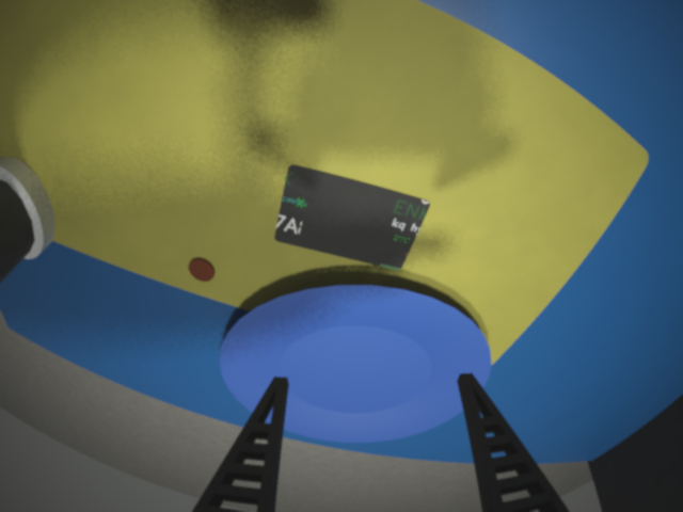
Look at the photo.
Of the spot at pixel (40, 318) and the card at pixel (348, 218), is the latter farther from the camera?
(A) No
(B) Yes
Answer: (A) No
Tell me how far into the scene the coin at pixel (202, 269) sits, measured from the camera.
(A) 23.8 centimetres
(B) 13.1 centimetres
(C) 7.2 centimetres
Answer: (A) 23.8 centimetres
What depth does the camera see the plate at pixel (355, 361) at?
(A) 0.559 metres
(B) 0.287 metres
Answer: (B) 0.287 metres
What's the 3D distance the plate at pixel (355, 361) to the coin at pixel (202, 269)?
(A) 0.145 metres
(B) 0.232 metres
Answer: (A) 0.145 metres
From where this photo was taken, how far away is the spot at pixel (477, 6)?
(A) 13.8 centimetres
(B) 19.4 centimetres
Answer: (A) 13.8 centimetres
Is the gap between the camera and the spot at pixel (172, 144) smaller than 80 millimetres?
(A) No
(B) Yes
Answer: (A) No
